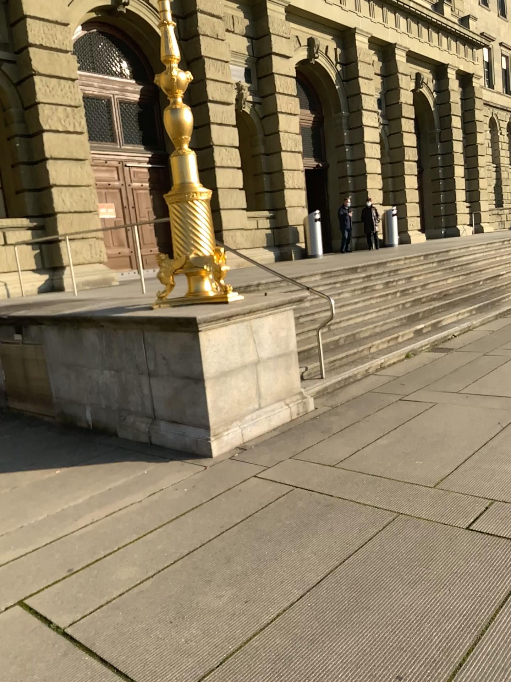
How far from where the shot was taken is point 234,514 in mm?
3404

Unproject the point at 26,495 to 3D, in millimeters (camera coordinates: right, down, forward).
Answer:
(-1573, 1118, 3945)

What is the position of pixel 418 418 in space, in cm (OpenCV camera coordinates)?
(135, 70, 470)

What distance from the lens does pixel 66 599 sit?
106 inches

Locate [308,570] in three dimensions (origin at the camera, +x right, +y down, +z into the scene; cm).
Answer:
(26, 112, 271)

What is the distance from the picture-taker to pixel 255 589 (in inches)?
103

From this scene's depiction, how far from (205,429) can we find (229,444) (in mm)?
299

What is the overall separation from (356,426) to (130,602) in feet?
8.53

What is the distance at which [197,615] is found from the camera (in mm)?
2469

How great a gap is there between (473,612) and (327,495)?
4.36 feet

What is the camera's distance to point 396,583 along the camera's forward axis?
2529 mm

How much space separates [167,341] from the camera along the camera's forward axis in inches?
187

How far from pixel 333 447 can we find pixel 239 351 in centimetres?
116

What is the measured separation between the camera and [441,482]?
3496mm

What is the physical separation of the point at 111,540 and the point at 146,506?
0.44 meters

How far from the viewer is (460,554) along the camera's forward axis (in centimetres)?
270

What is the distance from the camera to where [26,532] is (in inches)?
134
